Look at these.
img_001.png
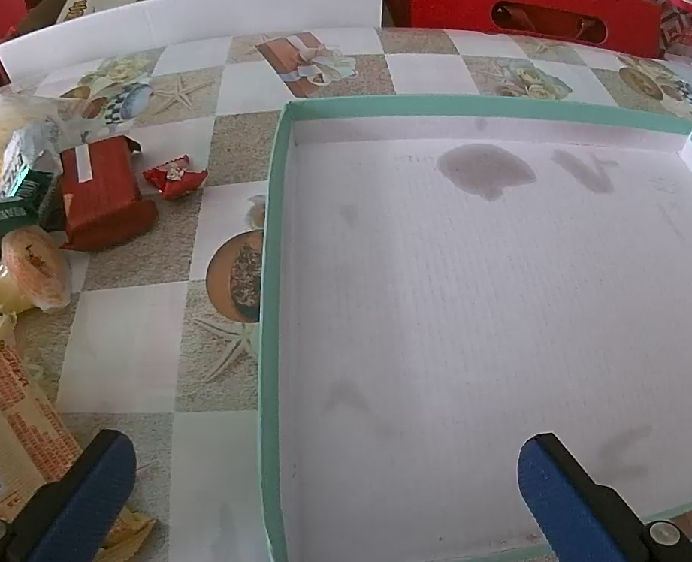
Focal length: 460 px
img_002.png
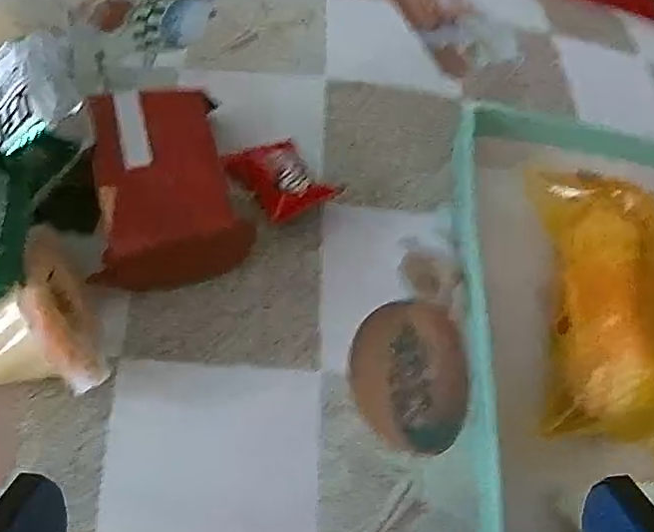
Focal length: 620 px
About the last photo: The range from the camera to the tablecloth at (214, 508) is 15.9 cm.
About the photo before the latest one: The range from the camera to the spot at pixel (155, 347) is 19.4 cm.
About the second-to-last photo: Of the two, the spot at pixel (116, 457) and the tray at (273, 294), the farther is the tray at (273, 294).
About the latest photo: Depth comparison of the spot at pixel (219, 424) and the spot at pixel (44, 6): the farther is the spot at pixel (44, 6).
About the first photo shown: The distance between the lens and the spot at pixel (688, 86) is 32.8 cm.
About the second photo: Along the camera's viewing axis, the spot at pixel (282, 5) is 28.3 cm out.
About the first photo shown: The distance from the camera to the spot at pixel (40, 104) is 24.4 cm.
